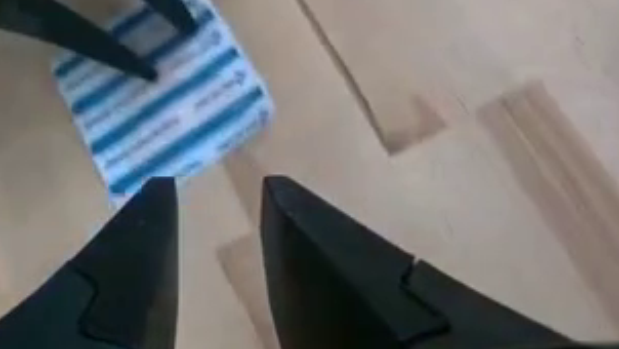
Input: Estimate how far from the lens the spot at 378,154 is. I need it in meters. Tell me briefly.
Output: In this image, the depth of the spot at 378,154 is roughly 0.195 m.
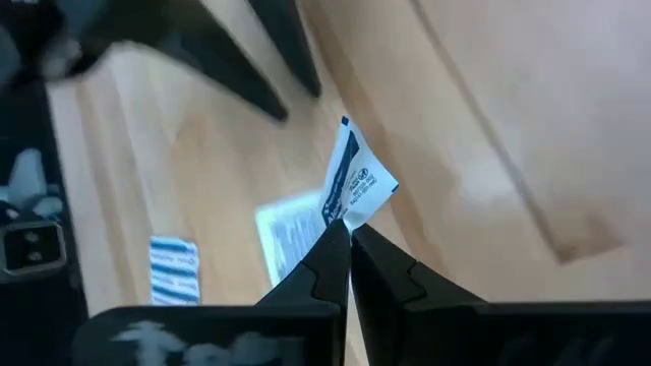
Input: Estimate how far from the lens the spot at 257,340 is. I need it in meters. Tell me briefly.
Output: In this image, the depth of the spot at 257,340 is roughly 0.036 m.
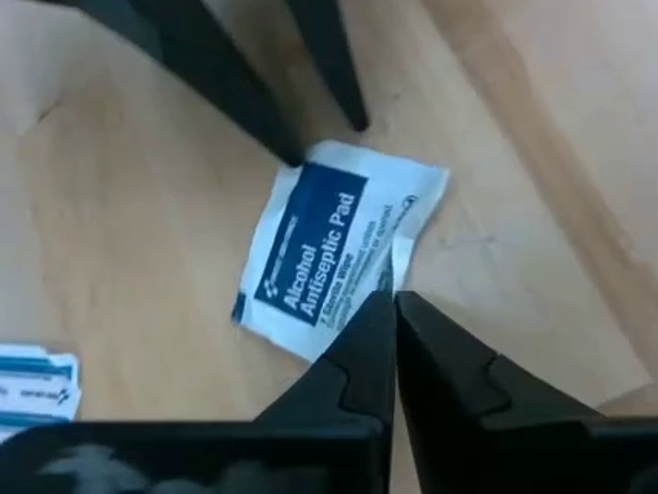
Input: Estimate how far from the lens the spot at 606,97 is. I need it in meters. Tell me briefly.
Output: In this image, the depth of the spot at 606,97 is roughly 0.099 m.
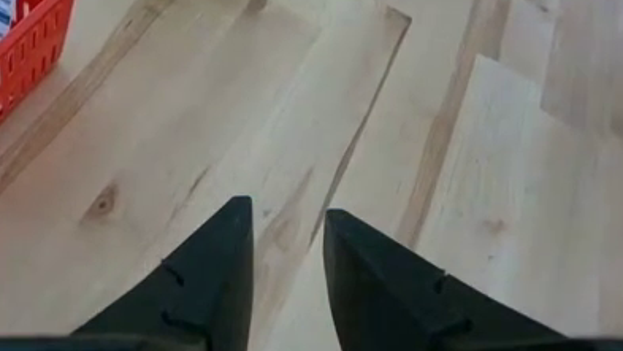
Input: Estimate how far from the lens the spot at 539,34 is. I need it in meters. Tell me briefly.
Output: In this image, the depth of the spot at 539,34 is roughly 0.349 m.
